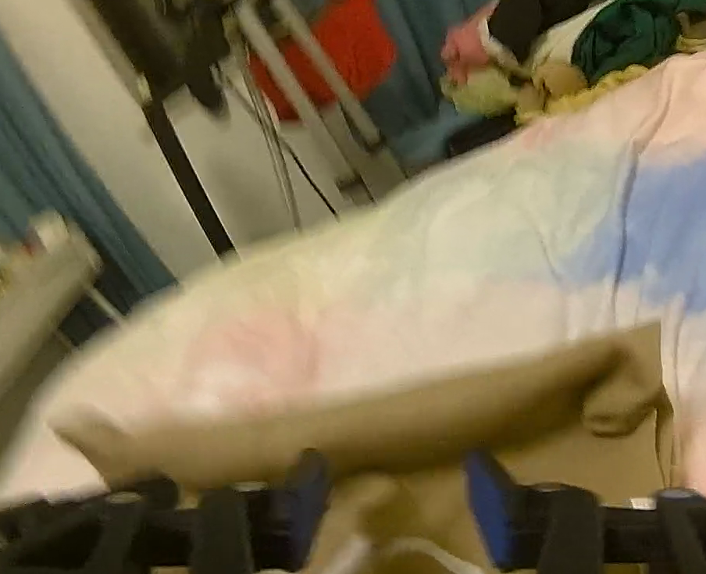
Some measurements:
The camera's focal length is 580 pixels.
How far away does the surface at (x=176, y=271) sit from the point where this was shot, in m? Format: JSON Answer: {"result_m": 2.00}
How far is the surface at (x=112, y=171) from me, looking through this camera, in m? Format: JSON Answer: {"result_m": 1.84}
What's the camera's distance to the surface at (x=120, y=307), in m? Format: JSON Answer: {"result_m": 1.97}
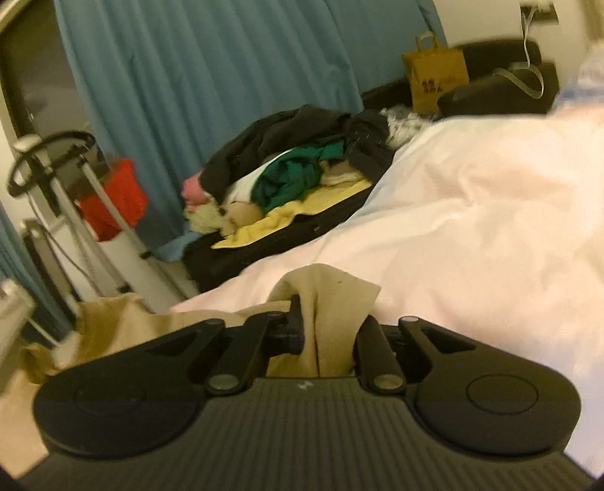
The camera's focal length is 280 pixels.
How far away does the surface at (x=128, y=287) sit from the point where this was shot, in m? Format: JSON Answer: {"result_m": 0.73}
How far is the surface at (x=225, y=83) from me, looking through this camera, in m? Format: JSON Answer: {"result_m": 0.92}
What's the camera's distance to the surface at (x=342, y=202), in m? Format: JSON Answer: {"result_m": 0.69}
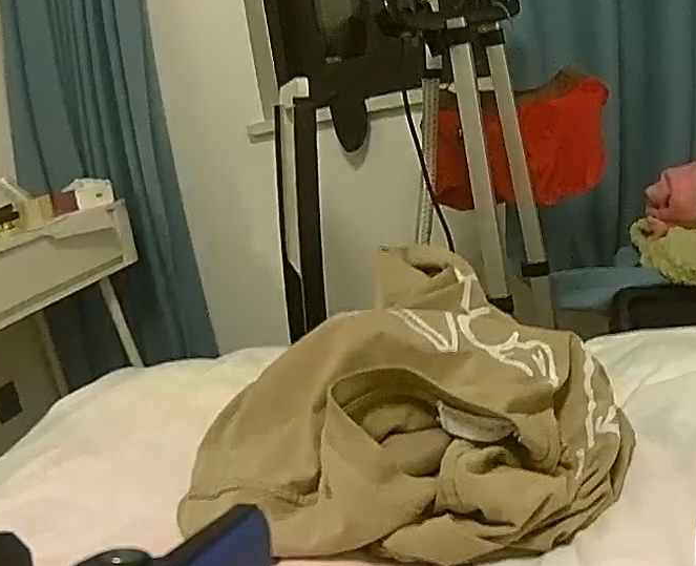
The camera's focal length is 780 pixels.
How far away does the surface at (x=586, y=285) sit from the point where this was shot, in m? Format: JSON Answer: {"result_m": 1.38}
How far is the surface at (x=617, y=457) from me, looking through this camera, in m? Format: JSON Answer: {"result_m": 0.44}
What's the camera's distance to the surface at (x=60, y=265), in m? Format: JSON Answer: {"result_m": 1.79}
